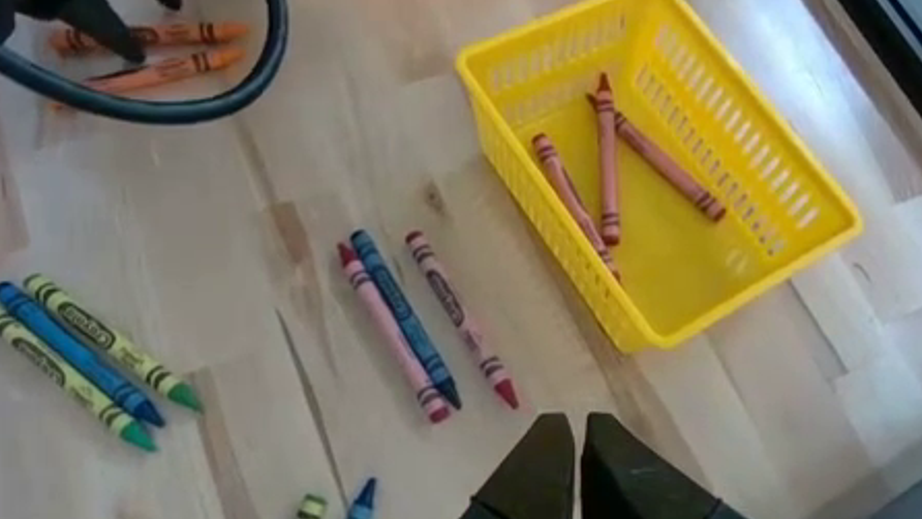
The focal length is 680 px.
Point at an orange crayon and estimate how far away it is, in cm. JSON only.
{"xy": [631, 135], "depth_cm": 33.4}
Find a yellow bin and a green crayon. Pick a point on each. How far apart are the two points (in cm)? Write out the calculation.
Yellow bin: at (699, 263), depth: about 32.1 cm
Green crayon: at (75, 315), depth: about 27.4 cm
Offset in the image plane: about 26.9 cm
Depth offset = 32.1 - 27.4 = 4.7 cm
Distance = sqrt(offset in the image plane^2 + depth offset^2) = sqrt(26.9^2 + 4.7^2) = 27.3 cm
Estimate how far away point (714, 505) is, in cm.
7.5
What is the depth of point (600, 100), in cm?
33.4
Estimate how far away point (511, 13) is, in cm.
36.5
